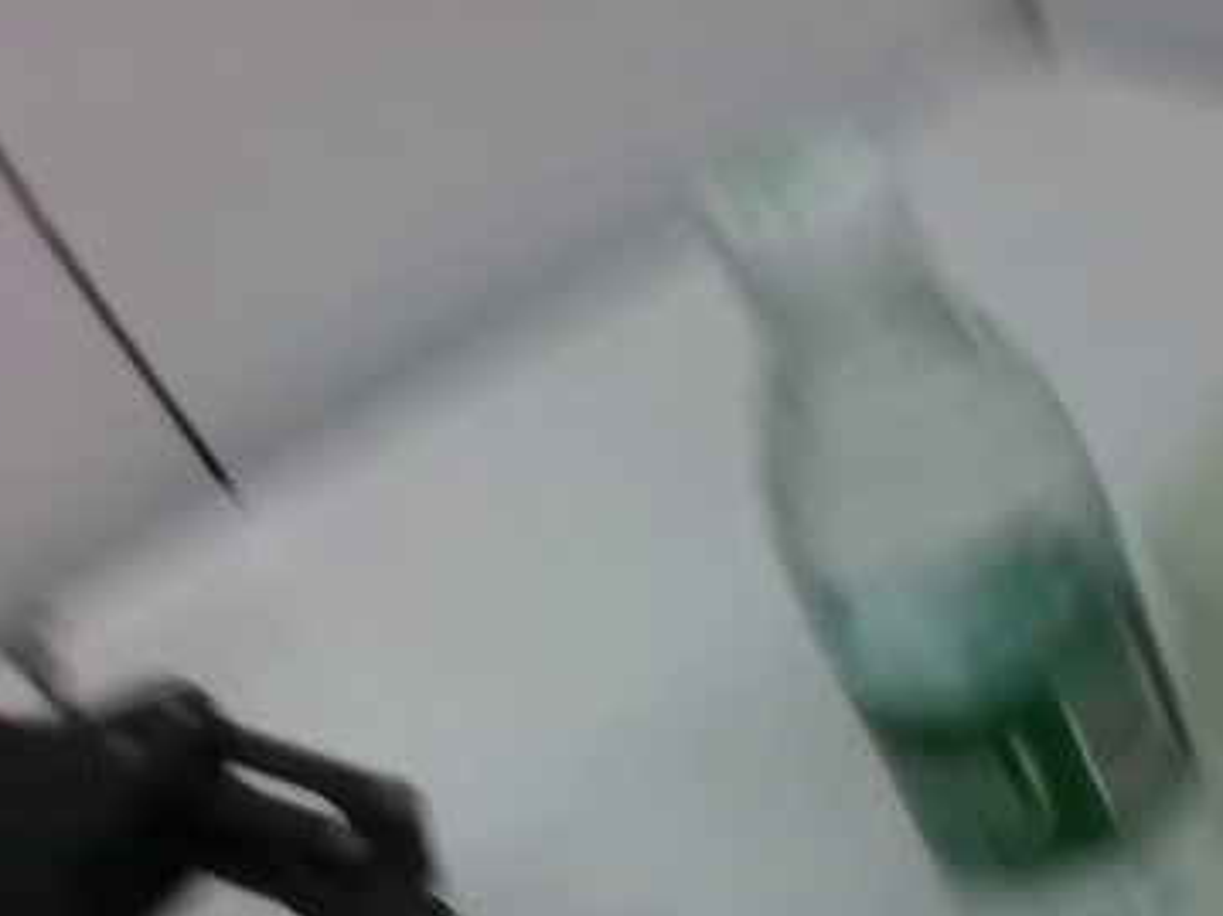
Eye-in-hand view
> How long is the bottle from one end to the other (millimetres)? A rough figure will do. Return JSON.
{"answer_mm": 146}
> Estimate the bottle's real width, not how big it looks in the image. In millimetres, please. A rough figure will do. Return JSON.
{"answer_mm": 56}
